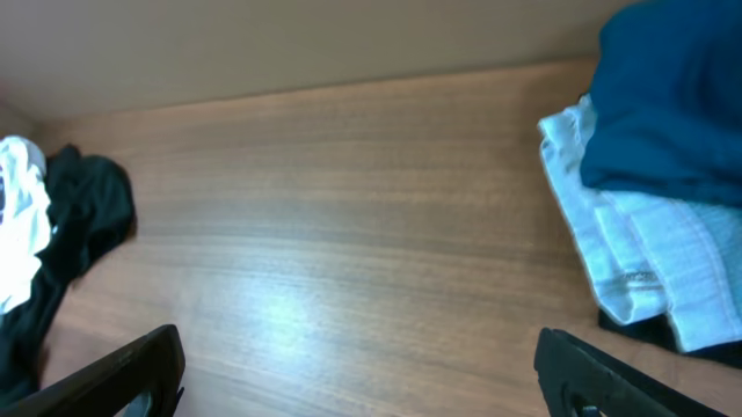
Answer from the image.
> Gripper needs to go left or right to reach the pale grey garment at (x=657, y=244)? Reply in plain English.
Relative to the end effector, the pale grey garment at (x=657, y=244) falls on the right.
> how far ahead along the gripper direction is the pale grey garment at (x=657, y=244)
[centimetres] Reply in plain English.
Measured along the approach axis, the fingertips are short of the pale grey garment at (x=657, y=244) by 13.3 cm.
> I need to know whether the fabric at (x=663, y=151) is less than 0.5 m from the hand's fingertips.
yes
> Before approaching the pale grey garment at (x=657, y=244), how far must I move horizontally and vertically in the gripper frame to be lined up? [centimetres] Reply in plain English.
The sideways and vertical offset from the gripper's axis to the pale grey garment at (x=657, y=244) is 18.2 cm to the right and 4.8 cm down.
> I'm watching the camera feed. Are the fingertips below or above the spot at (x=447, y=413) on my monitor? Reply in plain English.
The fingertips appear above the spot at (x=447, y=413) in the picture.
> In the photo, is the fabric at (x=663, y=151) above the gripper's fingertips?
Yes.
